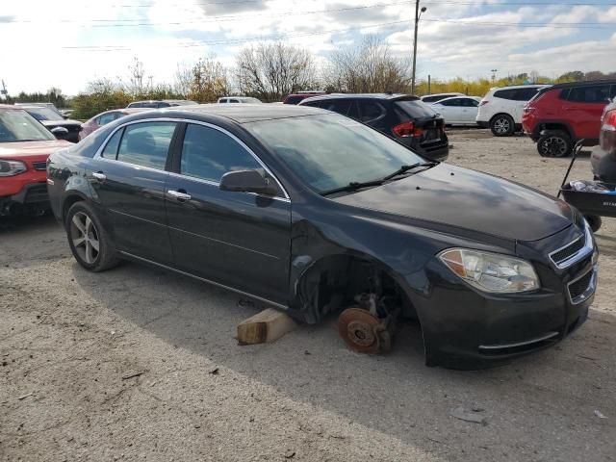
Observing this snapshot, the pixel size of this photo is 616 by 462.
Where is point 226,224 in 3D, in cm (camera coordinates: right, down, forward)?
(-60, -5, 374)

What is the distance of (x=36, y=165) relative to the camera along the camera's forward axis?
6.73 meters

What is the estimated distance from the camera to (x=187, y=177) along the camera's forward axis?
404 cm

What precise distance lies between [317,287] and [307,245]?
0.30 metres

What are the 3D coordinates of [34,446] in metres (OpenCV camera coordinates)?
(-1.45, 1.14, 2.69)

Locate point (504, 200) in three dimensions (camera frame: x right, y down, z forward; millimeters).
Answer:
(1312, -202, 3396)

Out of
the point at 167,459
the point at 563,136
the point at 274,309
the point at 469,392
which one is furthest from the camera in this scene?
the point at 563,136

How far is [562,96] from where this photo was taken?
12008 mm

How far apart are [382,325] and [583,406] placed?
1195 mm

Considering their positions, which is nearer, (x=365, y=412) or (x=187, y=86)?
(x=365, y=412)

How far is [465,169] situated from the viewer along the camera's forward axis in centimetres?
425

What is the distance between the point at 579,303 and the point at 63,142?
759 cm

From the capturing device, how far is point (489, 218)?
10.1 feet

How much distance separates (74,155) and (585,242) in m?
4.65

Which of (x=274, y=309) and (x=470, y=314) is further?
(x=274, y=309)

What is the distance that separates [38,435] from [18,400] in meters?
0.44

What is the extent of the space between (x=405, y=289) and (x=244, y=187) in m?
1.28

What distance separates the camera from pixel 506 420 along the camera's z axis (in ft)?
8.93

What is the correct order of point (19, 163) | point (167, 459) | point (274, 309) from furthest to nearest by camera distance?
point (19, 163) > point (274, 309) > point (167, 459)

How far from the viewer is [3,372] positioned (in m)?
3.41

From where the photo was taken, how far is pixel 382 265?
303cm

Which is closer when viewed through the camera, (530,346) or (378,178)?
(530,346)

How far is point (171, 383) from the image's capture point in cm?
320
